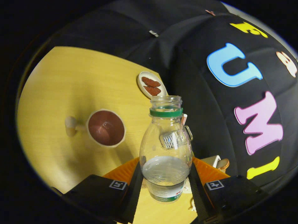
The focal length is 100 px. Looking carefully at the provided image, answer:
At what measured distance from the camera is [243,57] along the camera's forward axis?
0.341m

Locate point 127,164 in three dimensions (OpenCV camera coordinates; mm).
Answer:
(-30, 76, 116)

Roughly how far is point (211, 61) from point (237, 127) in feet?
1.633

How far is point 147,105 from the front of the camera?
0.533 metres

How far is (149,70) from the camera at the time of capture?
812mm

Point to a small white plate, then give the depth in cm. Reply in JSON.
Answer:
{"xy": [152, 84], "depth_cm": 60.5}

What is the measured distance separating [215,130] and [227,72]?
1.336 ft

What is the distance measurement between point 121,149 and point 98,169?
0.363ft

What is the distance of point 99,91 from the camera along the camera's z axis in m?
0.379

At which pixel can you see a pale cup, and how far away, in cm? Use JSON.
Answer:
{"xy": [106, 128], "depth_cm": 26.1}

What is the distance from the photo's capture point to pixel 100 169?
0.217m

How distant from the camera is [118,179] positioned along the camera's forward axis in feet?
0.265

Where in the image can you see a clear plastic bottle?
(165, 147)

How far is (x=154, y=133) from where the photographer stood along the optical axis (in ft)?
0.322

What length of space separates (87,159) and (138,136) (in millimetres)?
221

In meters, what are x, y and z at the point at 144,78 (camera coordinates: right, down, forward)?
(-0.037, -0.236, 0.598)

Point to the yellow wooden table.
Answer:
(68, 84)

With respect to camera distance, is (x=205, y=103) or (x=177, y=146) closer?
(x=177, y=146)

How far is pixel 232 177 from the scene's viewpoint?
51mm

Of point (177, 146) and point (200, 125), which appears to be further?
point (200, 125)

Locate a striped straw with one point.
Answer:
(184, 119)
